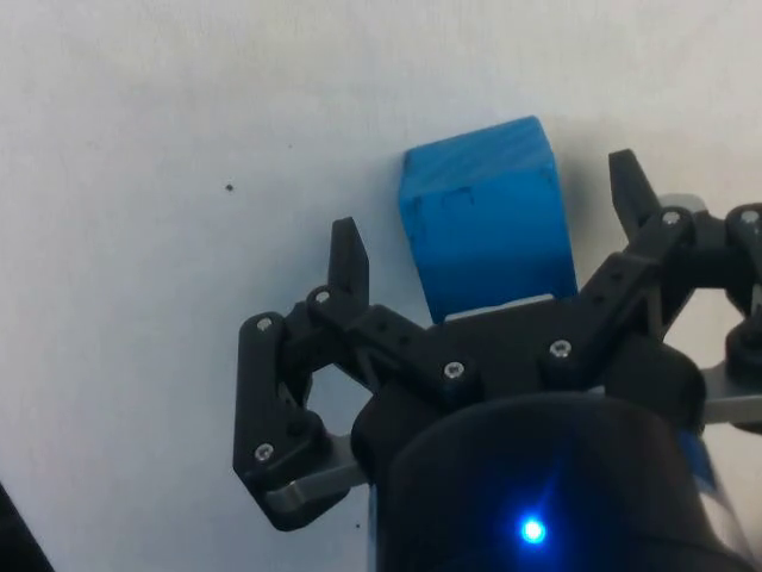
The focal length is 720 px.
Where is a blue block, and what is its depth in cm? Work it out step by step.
Position in the image: (480, 191)
Opposite edges: (407, 235), (563, 203)
Apparent size = sqrt((563 - 407)**2 + (235 - 203)**2) = 159 px
True size ~ 4.9 cm
Depth = focal length * true size / apparent size = 720 * 4.9 / 159 = 22.2 cm
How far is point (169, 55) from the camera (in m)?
0.259
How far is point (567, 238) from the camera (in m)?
0.226
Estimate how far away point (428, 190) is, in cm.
22.6
